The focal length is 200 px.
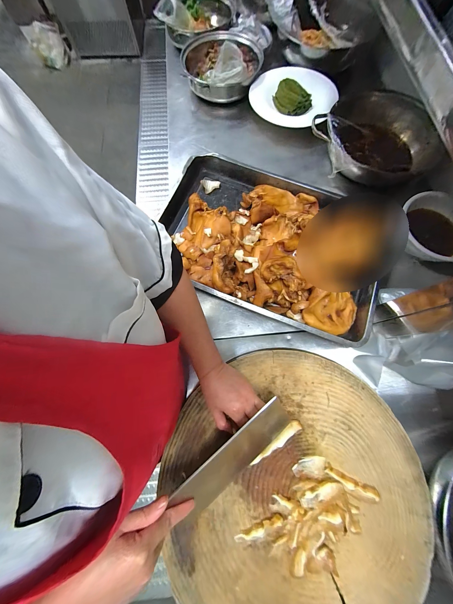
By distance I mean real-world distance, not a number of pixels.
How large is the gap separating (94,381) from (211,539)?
1.294 ft

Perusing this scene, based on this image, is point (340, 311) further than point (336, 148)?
No

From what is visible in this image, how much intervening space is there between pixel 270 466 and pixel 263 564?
0.462 feet

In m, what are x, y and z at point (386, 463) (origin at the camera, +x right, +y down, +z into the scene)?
(0.289, 0.293, 0.369)

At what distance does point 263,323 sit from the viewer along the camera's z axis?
0.52 m

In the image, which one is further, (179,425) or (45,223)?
(179,425)

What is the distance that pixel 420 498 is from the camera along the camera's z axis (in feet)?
1.17

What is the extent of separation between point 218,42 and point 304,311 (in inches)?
40.03

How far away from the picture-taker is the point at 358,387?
1.317ft

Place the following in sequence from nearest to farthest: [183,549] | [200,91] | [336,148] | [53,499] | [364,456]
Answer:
[53,499], [183,549], [364,456], [336,148], [200,91]

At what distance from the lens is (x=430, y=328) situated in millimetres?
455

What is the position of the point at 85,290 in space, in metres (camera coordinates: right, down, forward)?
(-0.105, -0.009, 0.153)

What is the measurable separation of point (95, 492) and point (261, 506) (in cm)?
32.4

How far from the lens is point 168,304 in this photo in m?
0.32

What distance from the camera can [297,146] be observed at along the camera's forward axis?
2.231 feet

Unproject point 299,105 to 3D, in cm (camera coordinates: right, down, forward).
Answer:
(23.7, -63.8, 66.2)

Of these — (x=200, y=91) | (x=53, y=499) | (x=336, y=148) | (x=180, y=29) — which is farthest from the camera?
(x=180, y=29)

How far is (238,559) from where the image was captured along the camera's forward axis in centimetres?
33.6

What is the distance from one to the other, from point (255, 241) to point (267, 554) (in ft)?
2.01

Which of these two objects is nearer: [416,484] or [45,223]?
[45,223]

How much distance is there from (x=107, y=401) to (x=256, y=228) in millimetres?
500

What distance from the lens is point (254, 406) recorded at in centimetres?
34.5

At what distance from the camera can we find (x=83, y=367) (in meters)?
0.14
